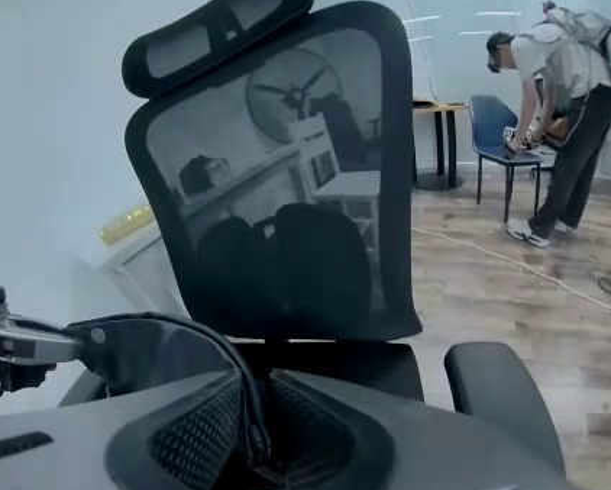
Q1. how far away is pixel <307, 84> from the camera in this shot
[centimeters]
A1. Its depth is about 28.9 cm.

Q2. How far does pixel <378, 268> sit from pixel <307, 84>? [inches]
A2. 11.7 in

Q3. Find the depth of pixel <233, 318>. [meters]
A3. About 0.444 m from the camera.

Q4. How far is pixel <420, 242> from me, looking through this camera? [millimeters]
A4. I'd estimate 1431 mm.

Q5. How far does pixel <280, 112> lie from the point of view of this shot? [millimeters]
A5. Its depth is about 312 mm.

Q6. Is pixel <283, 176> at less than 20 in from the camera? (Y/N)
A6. Y

